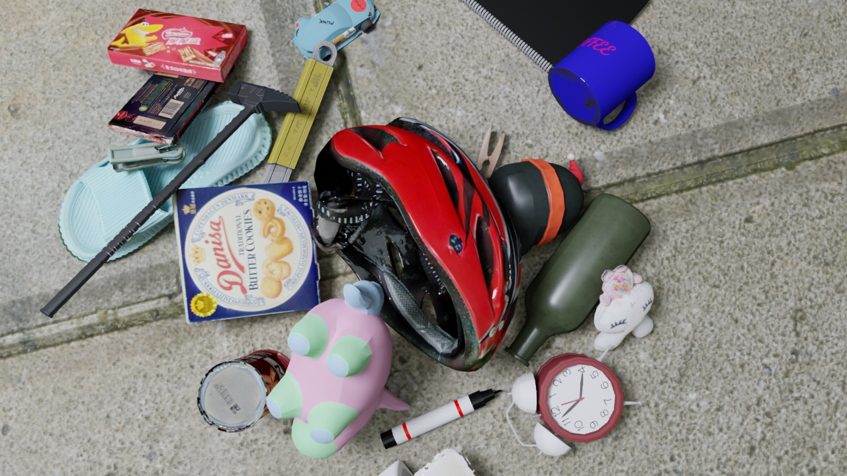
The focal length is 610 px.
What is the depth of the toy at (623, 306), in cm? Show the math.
Edges: (617, 266), (617, 347)
True span across the view ≈ 8.7 cm
Span in pixels = 347 - 266 = 81 px
Depth = focal length · true span / span in pixels = 610 · 8.7 / 81 = 65.5 cm
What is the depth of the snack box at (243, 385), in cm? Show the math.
Edges: (204, 419), (288, 358)
True span across the view ≈ 11.0 cm
Span in pixels = √((288 - 204)² + (419 - 358)²) = 104 px
Depth = focal length · true span / span in pixels = 610 · 11.0 / 104 = 64.5 cm
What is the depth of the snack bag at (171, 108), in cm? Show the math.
Edges: (109, 127), (221, 83)
True span across the view ≈ 13.5 cm
Span in pixels = √((221 - 109)² + (127 - 83)²) = 120 px
Depth = focal length · true span / span in pixels = 610 · 13.5 / 120 = 68.6 cm
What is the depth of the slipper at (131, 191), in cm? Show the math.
Edges: (66, 249), (262, 115)
True span across the view ≈ 27.1 cm
Span in pixels = √((262 - 66)² + (249 - 115)²) = 237 px
Depth = focal length · true span / span in pixels = 610 · 27.1 / 237 = 69.8 cm
